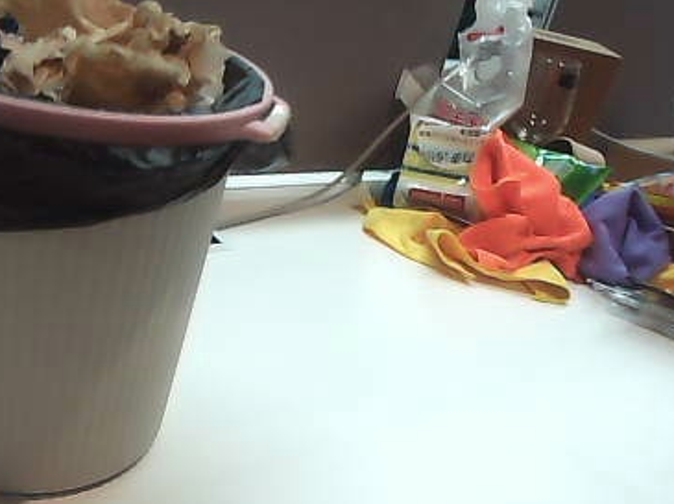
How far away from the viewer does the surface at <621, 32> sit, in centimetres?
about 140.4 centimetres
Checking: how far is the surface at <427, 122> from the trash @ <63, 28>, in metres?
about 0.697 metres
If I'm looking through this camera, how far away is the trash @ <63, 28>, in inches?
about 18.0 inches
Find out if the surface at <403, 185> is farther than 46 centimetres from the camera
yes
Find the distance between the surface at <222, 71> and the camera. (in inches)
about 20.2 inches
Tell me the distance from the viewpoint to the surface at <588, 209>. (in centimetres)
about 109.7 centimetres
